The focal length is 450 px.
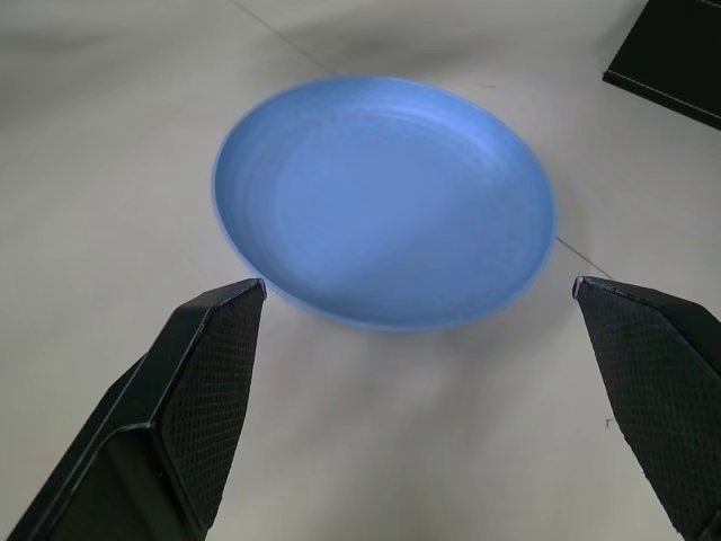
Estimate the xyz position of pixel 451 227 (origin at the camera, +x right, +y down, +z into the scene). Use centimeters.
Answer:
(6.0, -2.7, 27.5)

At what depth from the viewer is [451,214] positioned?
28.1cm

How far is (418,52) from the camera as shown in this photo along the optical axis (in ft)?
1.340

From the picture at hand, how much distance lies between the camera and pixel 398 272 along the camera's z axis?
24.8 cm

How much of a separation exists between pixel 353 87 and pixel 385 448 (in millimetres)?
230

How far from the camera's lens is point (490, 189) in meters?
0.287

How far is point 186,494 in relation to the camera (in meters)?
0.064

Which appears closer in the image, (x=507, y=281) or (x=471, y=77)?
(x=507, y=281)

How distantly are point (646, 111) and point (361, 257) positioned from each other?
32.0 cm

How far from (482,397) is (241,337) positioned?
0.156 m

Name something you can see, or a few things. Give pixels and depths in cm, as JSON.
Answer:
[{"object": "plate", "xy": [382, 197], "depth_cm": 28.3}]

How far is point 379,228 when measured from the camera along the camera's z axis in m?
0.267

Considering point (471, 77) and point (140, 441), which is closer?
point (140, 441)

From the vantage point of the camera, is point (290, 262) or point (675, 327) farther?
point (290, 262)

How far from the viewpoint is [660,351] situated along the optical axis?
74 mm

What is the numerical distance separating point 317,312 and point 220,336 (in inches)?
5.11

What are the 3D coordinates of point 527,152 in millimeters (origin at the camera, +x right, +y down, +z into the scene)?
(110, -75, 281)

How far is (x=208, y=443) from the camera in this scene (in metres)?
0.070
